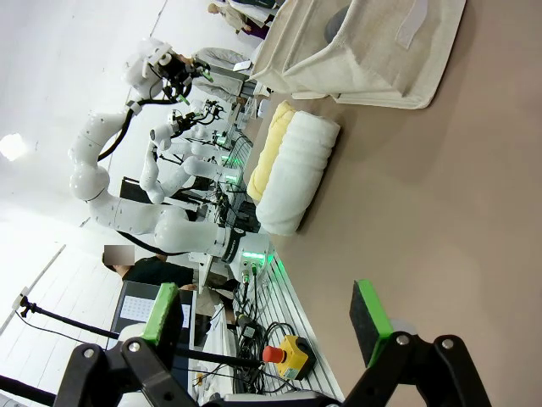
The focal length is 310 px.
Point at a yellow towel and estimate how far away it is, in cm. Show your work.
Pixel: (252, 190)
Opposite edges: (251, 197), (288, 102)
Size in pixels = √((288 − 251)² + (197 − 102)²) = 102 px
Actual size ≈ 22.0 cm
Depth = focal length × actual size / size in pixels = 310 × 22.0 / 102 = 66.9 cm
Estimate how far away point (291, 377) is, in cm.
62.2
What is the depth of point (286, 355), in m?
0.620
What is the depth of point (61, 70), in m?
3.669
